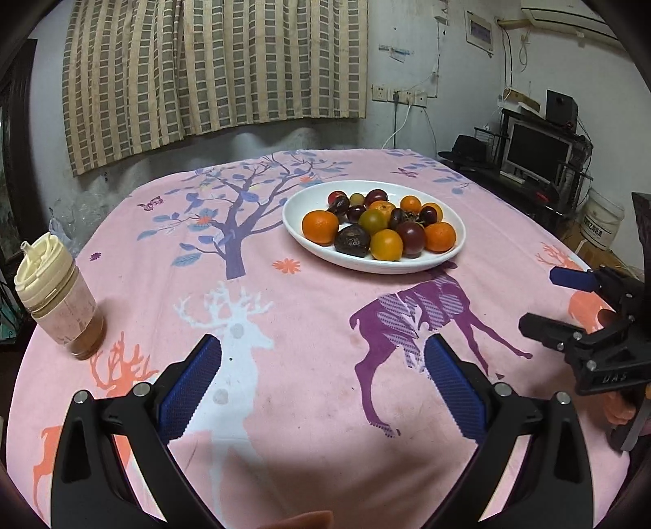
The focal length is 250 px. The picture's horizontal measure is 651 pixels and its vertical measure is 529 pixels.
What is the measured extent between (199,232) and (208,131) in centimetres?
68.1

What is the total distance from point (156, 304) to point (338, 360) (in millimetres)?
206

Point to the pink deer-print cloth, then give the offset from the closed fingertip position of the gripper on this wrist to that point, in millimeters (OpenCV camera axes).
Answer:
[305,325], offset (-15, 17, 91)

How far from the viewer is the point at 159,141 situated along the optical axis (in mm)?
727

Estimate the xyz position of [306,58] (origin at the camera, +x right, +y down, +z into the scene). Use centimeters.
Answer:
(-6.4, -88.3, 78.1)

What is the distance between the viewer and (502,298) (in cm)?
23.7

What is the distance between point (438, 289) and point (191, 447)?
27.6cm

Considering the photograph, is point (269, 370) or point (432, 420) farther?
point (269, 370)

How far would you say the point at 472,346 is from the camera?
195 mm

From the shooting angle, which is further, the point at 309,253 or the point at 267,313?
the point at 309,253

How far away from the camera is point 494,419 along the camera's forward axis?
0.051 metres

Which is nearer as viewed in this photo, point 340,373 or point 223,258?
point 340,373

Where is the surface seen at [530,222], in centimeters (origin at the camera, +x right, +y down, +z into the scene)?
(42.3, -9.1, 37.1)

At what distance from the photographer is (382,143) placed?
1.171 m

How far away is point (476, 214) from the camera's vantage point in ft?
1.296

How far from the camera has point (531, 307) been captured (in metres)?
0.219

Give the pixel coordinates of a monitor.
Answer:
[536,152]

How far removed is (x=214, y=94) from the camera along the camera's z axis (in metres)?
0.719

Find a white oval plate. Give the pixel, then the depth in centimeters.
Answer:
(317, 248), 25.6 centimeters

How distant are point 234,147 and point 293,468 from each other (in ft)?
3.779
